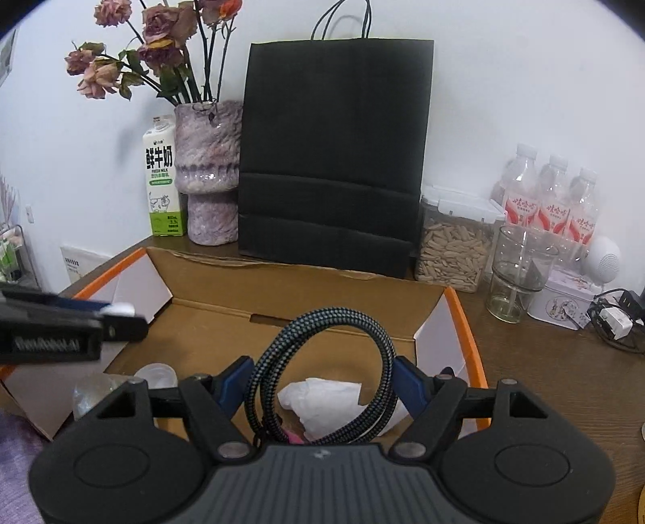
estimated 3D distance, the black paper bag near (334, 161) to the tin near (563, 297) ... 14 inches
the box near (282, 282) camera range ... 11 inches
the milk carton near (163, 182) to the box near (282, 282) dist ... 14 inches
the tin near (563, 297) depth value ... 12 inches
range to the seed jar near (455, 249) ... 15 inches
